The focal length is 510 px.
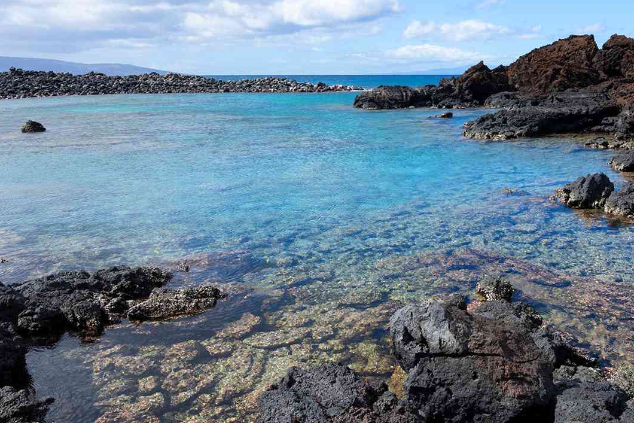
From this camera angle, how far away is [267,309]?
988cm

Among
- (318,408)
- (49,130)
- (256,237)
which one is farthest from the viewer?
(49,130)

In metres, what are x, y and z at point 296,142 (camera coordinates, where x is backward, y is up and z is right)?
(-35.15, 4.78, -1.41)

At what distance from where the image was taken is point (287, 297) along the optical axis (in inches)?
409

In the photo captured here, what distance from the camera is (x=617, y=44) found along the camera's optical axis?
54.1 metres

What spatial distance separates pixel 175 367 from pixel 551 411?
16.9ft

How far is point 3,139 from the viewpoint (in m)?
33.9

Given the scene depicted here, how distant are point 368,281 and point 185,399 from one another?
5088 millimetres

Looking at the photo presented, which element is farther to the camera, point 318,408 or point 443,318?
point 443,318

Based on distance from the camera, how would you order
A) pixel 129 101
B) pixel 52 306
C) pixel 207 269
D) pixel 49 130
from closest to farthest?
pixel 52 306, pixel 207 269, pixel 49 130, pixel 129 101

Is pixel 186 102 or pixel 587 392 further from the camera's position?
pixel 186 102

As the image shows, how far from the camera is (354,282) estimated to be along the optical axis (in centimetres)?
1112

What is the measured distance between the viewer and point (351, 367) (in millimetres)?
7977

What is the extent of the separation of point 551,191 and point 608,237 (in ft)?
18.2

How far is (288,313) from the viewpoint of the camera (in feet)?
31.8

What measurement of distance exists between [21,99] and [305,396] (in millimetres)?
85950

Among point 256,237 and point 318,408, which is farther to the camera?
point 256,237

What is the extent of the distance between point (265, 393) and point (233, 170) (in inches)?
747

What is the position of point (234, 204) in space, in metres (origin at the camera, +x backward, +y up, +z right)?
(-17.83, 0.24, -2.89)

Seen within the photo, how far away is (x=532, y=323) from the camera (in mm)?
8635

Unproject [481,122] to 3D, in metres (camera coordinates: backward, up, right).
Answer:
(-37.44, 6.41, 11.67)

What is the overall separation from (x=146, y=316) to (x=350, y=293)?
400 cm

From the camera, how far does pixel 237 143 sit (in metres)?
34.2
